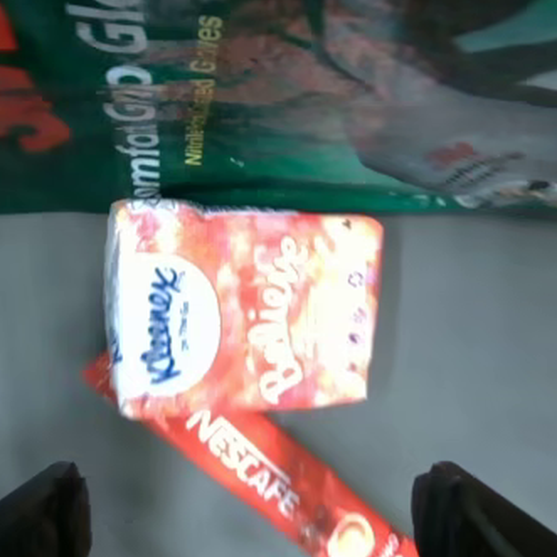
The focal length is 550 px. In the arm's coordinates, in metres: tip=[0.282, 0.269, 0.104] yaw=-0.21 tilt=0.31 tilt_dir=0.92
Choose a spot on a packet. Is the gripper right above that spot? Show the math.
Packet: pixel (241, 286)
Going straight down, the gripper lands at: (228, 393)
Error right in the image: about 0.003 m
Error up in the image: about 0.028 m
Image right, in the arm's axes = (cos(yaw), sin(yaw)) = (cos(-0.21), sin(-0.21)) = (0.978, -0.208)
Image up, in the arm's axes = (-sin(yaw), cos(yaw)) = (0.208, 0.978)
Move = error right * image right + error up * image up = 0.003 * (0.978, -0.208) + 0.028 * (0.208, 0.978) = (0.009, 0.027) m
New position = tip + move = (0.282, 0.269) + (0.009, 0.027) = (0.291, 0.296) m
Length of the move = sqrt(0.009^2 + 0.027^2) = 0.028 m
Lined up (within 0.02 m)? 0.028 >= 0.02, so no
